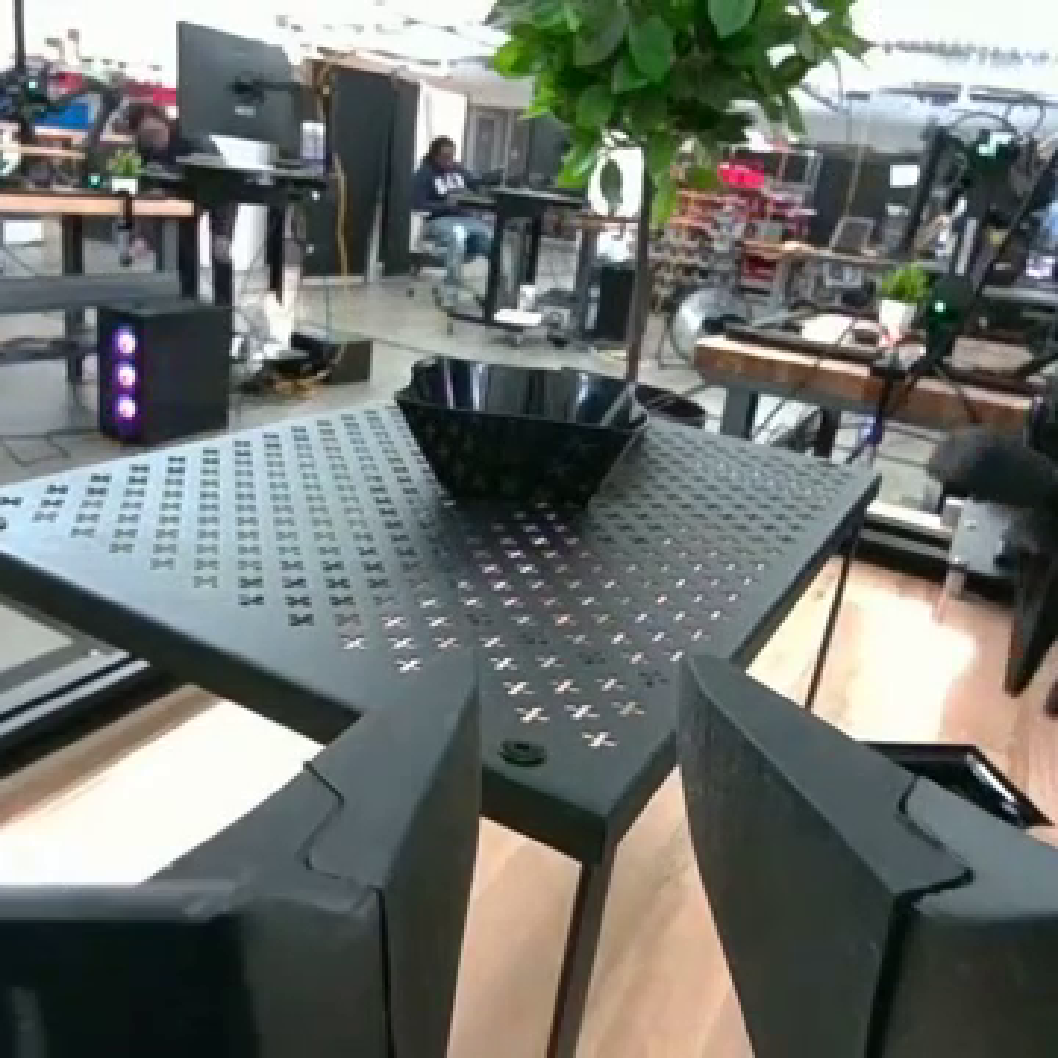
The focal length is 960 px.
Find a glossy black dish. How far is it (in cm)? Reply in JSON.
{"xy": [521, 430], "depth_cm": 34.0}
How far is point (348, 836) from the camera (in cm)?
6.4
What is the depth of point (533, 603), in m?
0.265
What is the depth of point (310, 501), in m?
0.326
